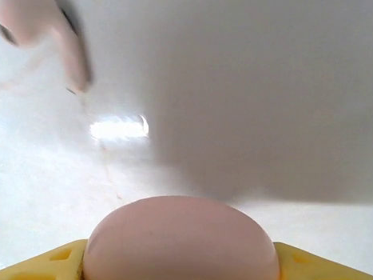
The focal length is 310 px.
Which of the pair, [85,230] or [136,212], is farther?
[85,230]

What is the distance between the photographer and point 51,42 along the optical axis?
0.09 metres

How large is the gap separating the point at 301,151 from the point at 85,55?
7.0 cm

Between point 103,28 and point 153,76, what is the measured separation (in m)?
0.02

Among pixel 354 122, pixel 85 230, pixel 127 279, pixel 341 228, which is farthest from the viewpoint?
pixel 85 230

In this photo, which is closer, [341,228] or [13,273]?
[13,273]

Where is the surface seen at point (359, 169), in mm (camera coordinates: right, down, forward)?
(52, 9, 94)

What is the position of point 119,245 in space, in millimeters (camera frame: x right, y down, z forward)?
(-14, 22, 64)

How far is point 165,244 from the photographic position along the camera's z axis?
62 mm

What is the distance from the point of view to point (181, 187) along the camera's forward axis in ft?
0.37

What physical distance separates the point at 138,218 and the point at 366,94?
0.07 m

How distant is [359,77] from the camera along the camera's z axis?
0.08m

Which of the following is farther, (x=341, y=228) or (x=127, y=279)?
(x=341, y=228)

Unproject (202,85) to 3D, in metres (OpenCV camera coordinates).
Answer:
(0.004, -0.016, 0.090)

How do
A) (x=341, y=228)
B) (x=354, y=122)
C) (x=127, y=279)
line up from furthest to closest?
1. (x=341, y=228)
2. (x=354, y=122)
3. (x=127, y=279)

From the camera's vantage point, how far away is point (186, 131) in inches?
3.90

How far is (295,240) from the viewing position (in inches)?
4.47

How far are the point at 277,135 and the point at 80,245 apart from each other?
6.4cm

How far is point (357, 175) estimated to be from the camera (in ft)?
0.31

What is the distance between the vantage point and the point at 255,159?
0.326 feet

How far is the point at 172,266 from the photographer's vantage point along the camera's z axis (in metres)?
0.06

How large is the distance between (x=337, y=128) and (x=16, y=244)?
0.15m

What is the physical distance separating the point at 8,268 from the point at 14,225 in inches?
3.40
